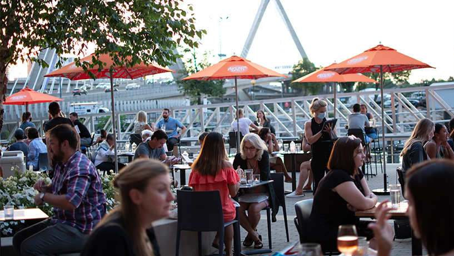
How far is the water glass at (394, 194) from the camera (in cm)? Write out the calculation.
Endpoints: (394, 184), (397, 205)
Physical span ≈ 18.1 cm
Span in the image = sqrt((397 - 394)^2 + (205 - 184)^2) = 21 px
Focal length ≈ 480 px
Depth = focal length * physical span / span in the image = 480 * 18.1 / 21 = 413.7 cm
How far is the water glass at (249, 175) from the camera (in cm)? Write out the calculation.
Endpoints: (248, 169), (249, 183)
Physical span ≈ 17.1 cm
Span in the image = sqrt((249 - 248)^2 + (183 - 169)^2) = 14 px
Depth = focal length * physical span / span in the image = 480 * 17.1 / 14 = 586.3 cm
